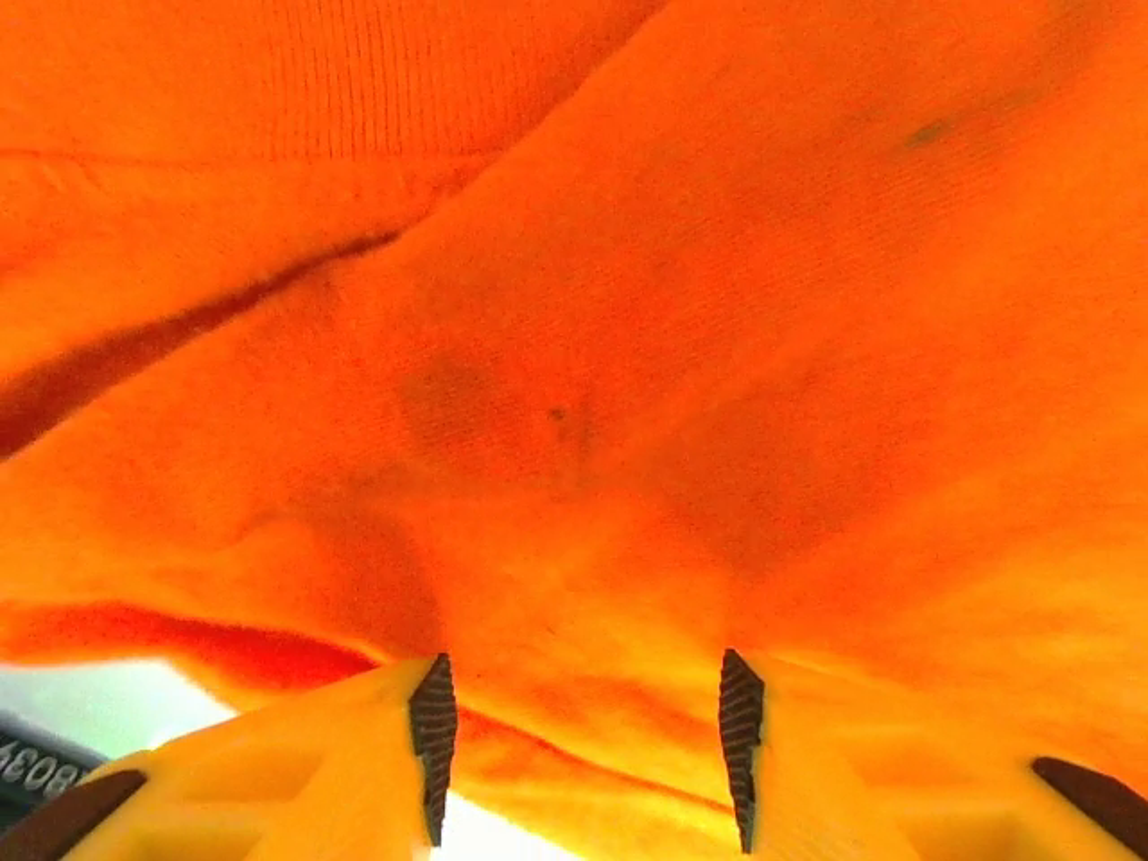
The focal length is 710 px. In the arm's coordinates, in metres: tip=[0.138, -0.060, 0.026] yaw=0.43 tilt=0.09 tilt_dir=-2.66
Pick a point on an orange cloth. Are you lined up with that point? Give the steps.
Orange cloth: pixel (695, 327)
Going straight down, the gripper lands at: (595, 613)
Gap right in the image: about 0.012 m
Gap up in the image: about 0.045 m
Image right, in the arm's axes = (cos(yaw), sin(yaw)) = (cos(0.43), sin(0.43)) = (0.909, 0.417)
Image up, in the arm's axes = (-sin(yaw), cos(yaw)) = (-0.417, 0.909)
Move = gap right * image right + gap up * image up = 0.012 * (0.909, 0.417) + 0.045 * (-0.417, 0.909) = (-0.008, 0.046) m
New position = tip + move = (0.138, -0.060) + (-0.008, 0.046) = (0.130, -0.014) m
Distance to move = sqrt((-0.008)^2 + 0.046^2) = 0.047 m
Lined up (within 0.02 m)? 0.047 >= 0.02, so no
